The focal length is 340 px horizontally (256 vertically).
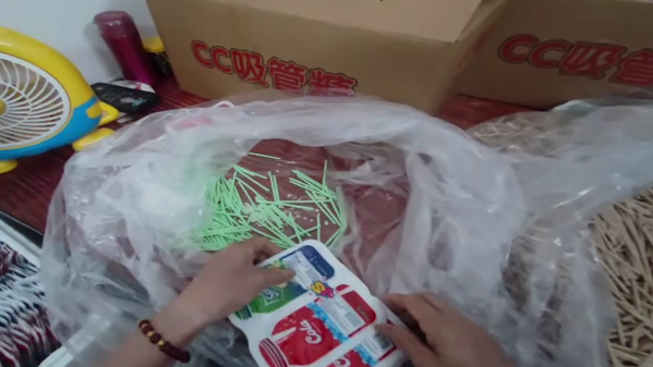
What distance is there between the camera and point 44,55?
38.0 centimetres

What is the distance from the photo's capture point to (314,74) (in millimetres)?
447

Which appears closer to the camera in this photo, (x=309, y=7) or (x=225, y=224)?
(x=309, y=7)

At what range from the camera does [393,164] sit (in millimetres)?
481

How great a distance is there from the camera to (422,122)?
1.218 ft

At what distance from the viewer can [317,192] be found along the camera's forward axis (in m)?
0.501

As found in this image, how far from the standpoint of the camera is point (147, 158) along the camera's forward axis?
0.387 metres

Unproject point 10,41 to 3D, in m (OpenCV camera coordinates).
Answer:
(-0.382, -0.228, 0.345)

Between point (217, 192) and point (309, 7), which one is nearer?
point (309, 7)

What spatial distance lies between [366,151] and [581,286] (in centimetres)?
26.8

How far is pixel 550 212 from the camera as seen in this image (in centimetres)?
38.7

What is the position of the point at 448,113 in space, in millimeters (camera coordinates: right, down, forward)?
(233, -180, 680)

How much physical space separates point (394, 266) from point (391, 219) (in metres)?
0.079

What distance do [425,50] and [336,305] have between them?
0.363 meters

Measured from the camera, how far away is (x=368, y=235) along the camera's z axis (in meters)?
0.458

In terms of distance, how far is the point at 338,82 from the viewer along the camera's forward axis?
44.0 centimetres

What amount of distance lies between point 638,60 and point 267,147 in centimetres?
57.8

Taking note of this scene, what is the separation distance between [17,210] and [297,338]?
1.449ft

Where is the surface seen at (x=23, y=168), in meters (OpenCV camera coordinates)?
(-0.490, -0.031, 0.497)

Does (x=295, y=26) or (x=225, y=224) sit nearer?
(x=295, y=26)

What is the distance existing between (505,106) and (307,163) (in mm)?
450
